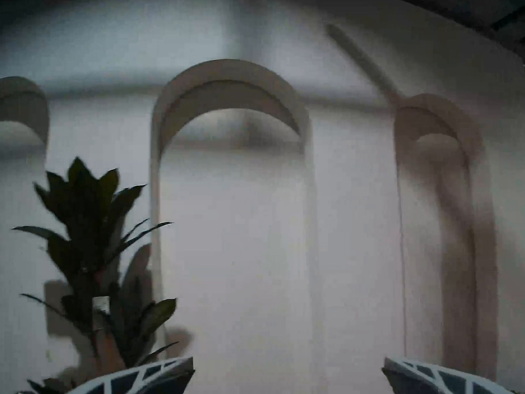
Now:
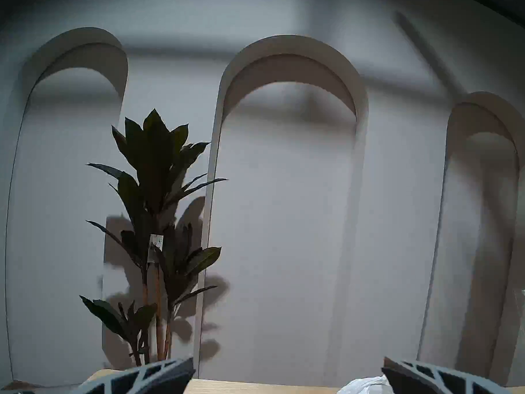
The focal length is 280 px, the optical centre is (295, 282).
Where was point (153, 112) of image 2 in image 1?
[77, 160]
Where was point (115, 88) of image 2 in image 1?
[41, 139]
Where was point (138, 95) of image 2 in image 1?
[63, 144]
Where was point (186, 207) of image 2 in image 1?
[130, 260]
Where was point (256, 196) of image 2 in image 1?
[207, 234]
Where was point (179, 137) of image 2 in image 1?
[109, 184]
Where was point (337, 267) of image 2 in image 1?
[306, 294]
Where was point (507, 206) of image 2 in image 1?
[462, 202]
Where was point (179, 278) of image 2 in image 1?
[134, 342]
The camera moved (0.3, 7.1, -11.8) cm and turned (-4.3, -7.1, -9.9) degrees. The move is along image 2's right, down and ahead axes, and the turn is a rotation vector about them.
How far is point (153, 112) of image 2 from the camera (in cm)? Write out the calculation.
Match in image 1: (77, 160)
Lens distortion: too large to triangulate
Estimated depth ≈ 97.2 cm
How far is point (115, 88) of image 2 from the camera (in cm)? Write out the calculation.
Match in image 1: (41, 139)
Lens distortion: too large to triangulate
Estimated depth ≈ 141.4 cm
